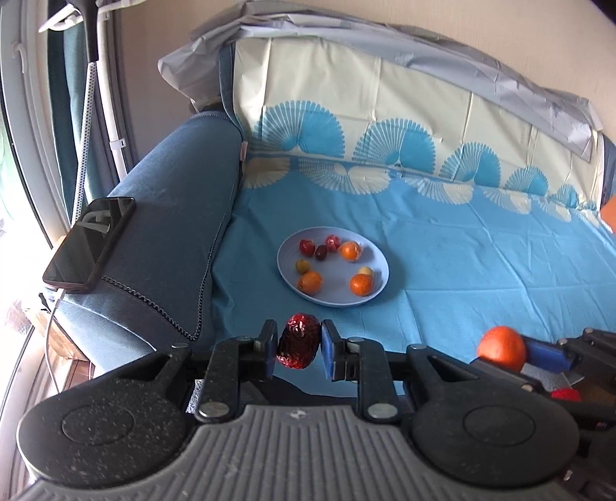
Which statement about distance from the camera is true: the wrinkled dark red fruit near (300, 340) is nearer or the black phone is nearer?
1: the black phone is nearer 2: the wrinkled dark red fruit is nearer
2

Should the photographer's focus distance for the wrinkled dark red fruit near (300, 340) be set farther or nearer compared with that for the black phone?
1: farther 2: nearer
2

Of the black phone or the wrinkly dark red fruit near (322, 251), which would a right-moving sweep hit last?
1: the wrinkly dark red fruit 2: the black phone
1

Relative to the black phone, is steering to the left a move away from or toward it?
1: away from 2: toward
2

